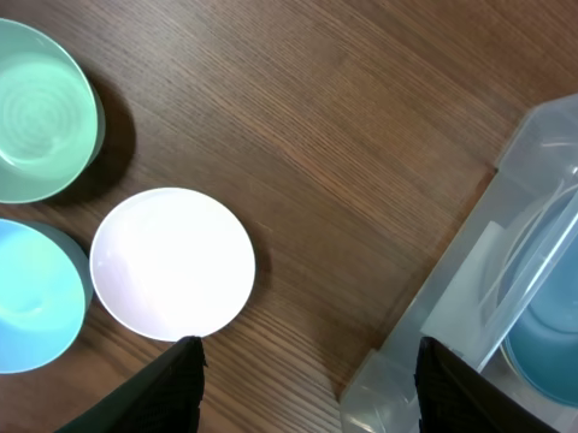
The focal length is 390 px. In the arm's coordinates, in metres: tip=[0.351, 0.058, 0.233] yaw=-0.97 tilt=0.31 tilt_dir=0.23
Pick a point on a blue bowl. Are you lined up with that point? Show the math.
Blue bowl: at (7, 276)
Where the gripper would land: (278, 209)
Offset right in the image ≈ -0.221 m
Offset up in the image ≈ -0.054 m
Image right, in the arm's axes = (cos(yaw), sin(yaw)) = (cos(-0.97), sin(-0.97)) = (0.565, -0.825)
Image up, in the arm's axes = (-sin(yaw), cos(yaw)) = (0.825, 0.565)
Move = offset right × image right + offset up × image up = -0.221 × (0.565, -0.825) + (-0.054) × (0.825, 0.565) = (-0.169, 0.152) m
Target = tip + move = (0.351, 0.058) + (-0.169, 0.152) = (0.182, 0.210) m
Distance to move = √((-0.169)² + 0.152²) = 0.227 m
Lined up (within 0.02 m)? 0.227 ≥ 0.02, so no
